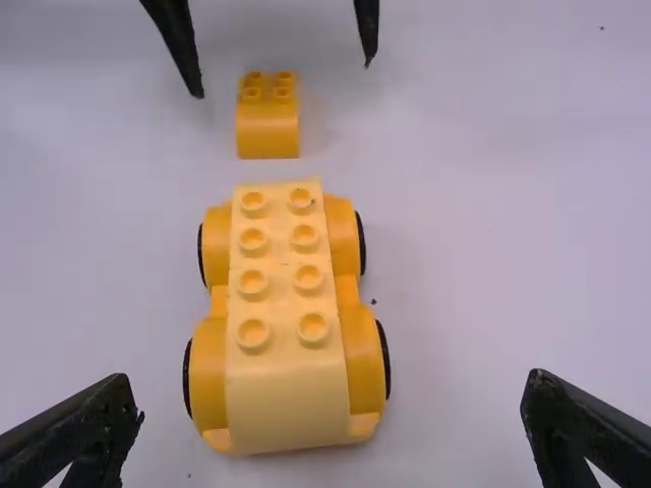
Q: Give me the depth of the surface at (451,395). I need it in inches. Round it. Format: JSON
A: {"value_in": 5}
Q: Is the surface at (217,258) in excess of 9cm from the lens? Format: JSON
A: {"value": true}
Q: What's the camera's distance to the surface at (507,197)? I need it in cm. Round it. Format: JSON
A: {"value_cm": 20}
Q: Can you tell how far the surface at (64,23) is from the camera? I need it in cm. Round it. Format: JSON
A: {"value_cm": 30}
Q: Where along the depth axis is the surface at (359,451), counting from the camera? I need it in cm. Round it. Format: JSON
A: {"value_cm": 13}
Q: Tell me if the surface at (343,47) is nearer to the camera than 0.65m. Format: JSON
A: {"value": true}
